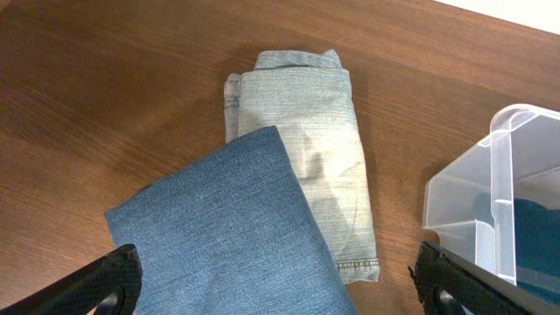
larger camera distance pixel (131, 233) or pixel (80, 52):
Pixel (80, 52).
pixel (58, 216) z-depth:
307 millimeters.
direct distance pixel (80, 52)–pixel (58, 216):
226 millimeters.
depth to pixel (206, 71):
387 millimeters.
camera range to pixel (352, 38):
422 millimeters.
